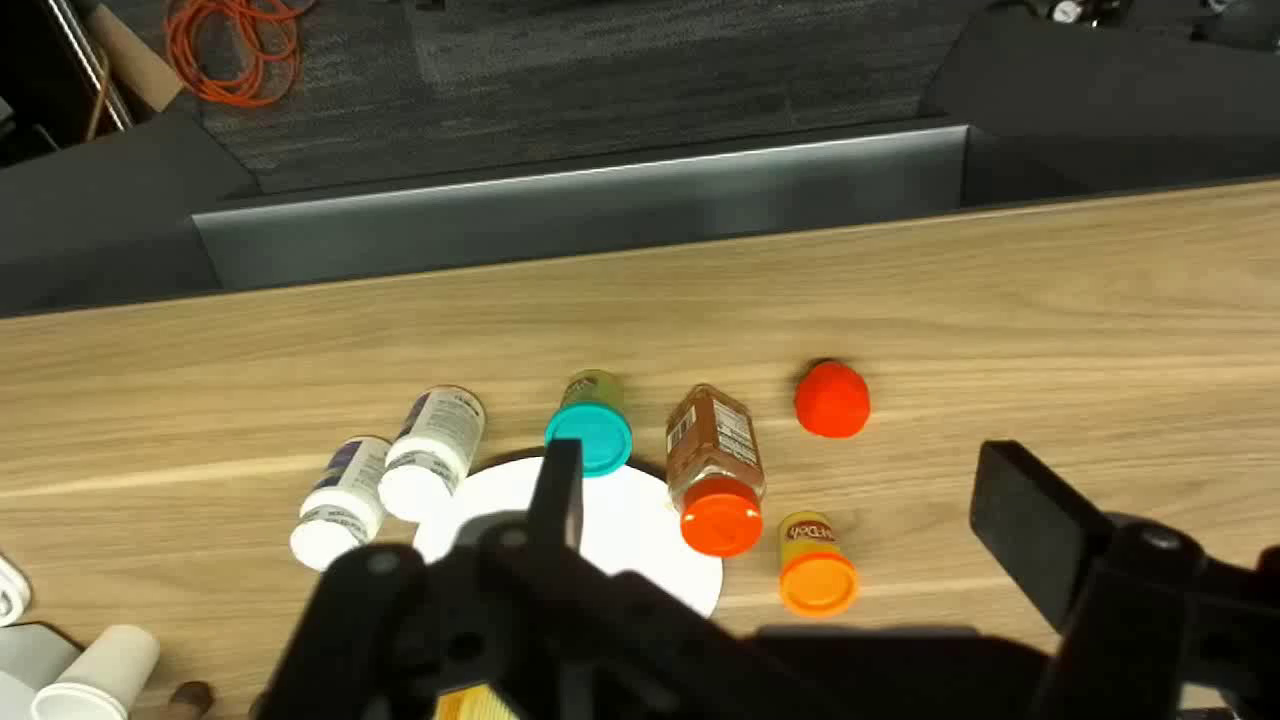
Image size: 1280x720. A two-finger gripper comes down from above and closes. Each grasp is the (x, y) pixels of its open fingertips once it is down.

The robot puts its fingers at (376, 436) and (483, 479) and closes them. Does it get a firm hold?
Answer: Yes

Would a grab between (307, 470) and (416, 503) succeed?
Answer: No

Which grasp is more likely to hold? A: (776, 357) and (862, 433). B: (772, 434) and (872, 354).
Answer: A

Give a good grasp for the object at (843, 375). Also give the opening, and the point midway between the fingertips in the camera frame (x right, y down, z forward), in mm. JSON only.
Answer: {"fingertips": [[824, 445], [832, 324]], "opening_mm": 87, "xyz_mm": [115, 14, 456]}

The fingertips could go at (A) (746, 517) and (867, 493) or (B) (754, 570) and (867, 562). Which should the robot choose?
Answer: B

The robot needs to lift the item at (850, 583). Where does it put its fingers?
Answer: [[760, 568], [863, 546]]

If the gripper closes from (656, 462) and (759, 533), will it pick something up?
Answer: Yes

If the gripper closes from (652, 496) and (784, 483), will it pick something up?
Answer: Yes

